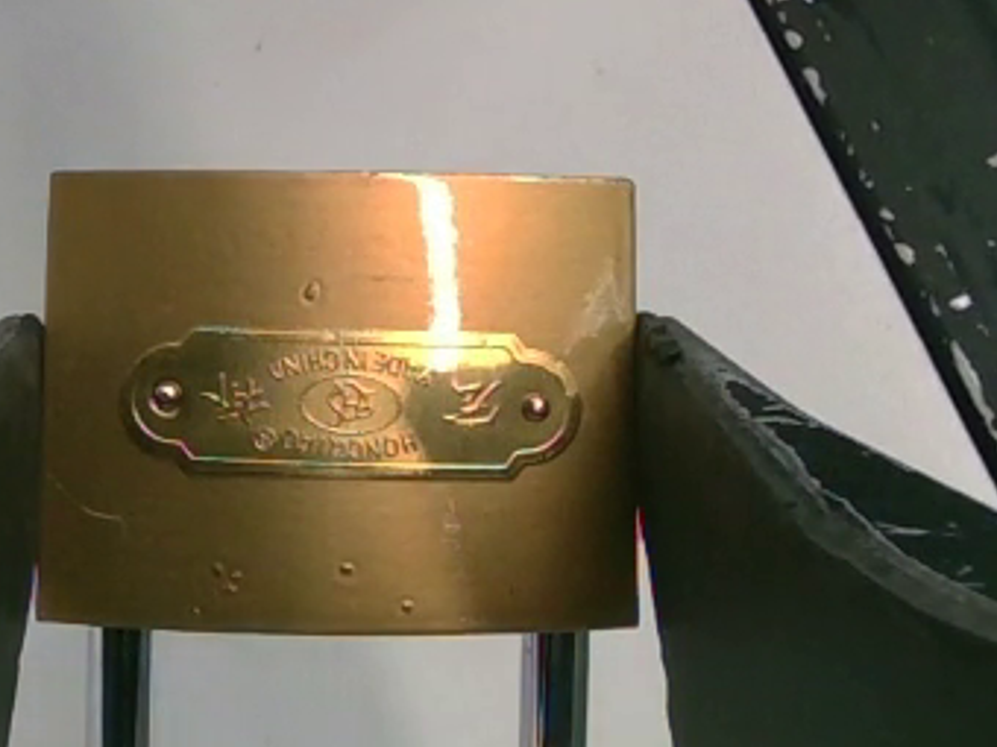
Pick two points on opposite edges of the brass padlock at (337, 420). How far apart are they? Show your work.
Actual size ≈ 4.9 cm
Edges: (337, 174), (337, 631)
Size in pixels = 631 - 174 = 457 px
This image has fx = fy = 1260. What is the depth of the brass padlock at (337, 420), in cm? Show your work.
Depth = focal length * actual size / size in pixels = 1260 * 4.9 / 457 = 13.5 cm
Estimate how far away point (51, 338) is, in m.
0.139
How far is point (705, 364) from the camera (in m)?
0.125
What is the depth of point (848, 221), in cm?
32.3
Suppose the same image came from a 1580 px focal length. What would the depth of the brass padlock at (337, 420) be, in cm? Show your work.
Depth = focal length * actual size / size in pixels = 1580 * 4.9 / 457 = 16.9 cm
